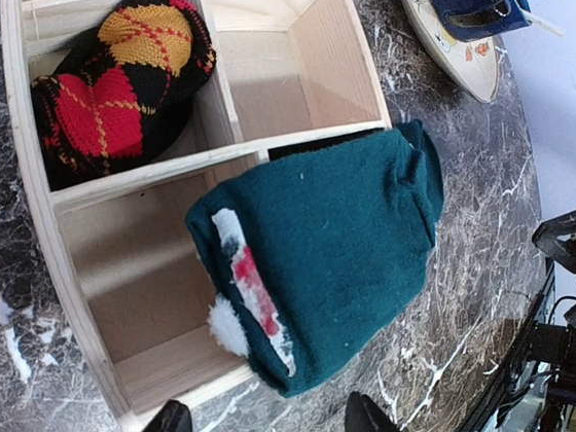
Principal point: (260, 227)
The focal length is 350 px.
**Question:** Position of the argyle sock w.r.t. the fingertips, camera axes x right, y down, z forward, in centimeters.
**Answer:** (-5.0, -10.1, 1.6)

